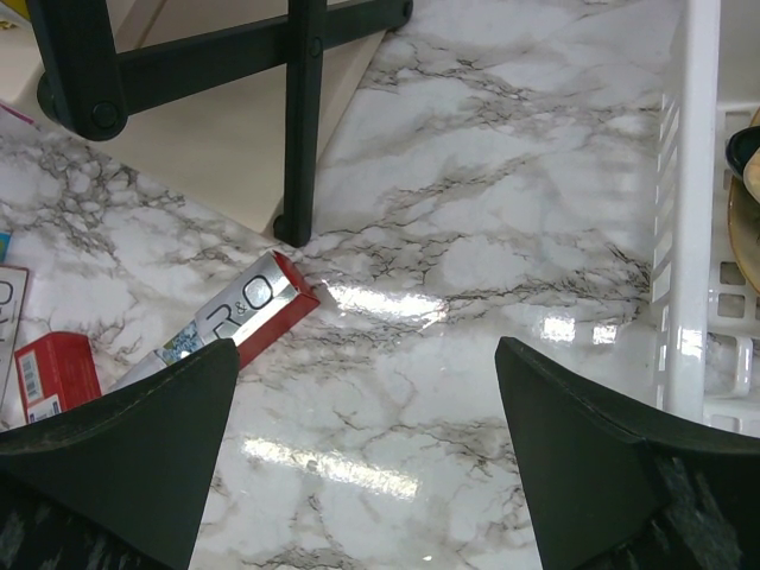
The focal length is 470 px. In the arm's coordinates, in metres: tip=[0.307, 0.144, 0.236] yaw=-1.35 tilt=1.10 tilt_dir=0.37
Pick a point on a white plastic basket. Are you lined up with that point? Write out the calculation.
White plastic basket: at (710, 100)
Where the gripper would land, going straight down: (452, 369)
Gap right in the image ≈ 0.129 m
Gap up in the image ≈ 0.100 m
Image right, in the arm's axes = (cos(yaw), sin(yaw)) = (cos(-1.35), sin(-1.35)) = (0.219, -0.976)
Image up, in the arm's axes = (-sin(yaw), cos(yaw)) = (0.976, 0.219)
Move = gap right × image right + gap up × image up = 0.129 × (0.219, -0.976) + 0.100 × (0.976, 0.219) = (0.126, -0.104) m
Goal = tip + move = (0.307, 0.144) + (0.126, -0.104) = (0.433, 0.040) m
Length of the move = √(0.126² + (-0.104)²) = 0.163 m
Lined up (within 0.02 m)? 0.163 ≥ 0.02, so no
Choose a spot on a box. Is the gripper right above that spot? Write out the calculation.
Box: at (56, 367)
Where the gripper would land, going straight down: (452, 369)
Gap right in the image ≈ -0.346 m
Gap up in the image ≈ 0.006 m
Image right, in the arm's axes = (cos(yaw), sin(yaw)) = (cos(-1.35), sin(-1.35)) = (0.219, -0.976)
Image up, in the arm's axes = (-sin(yaw), cos(yaw)) = (0.976, 0.219)
Move = gap right × image right + gap up × image up = -0.346 × (0.219, -0.976) + 0.006 × (0.976, 0.219) = (-0.070, 0.339) m
Goal = tip + move = (0.307, 0.144) + (-0.070, 0.339) = (0.237, 0.483) m
Length of the move = √((-0.070)² + 0.339²) = 0.346 m
Lined up (within 0.02 m)? 0.346 ≥ 0.02, so no
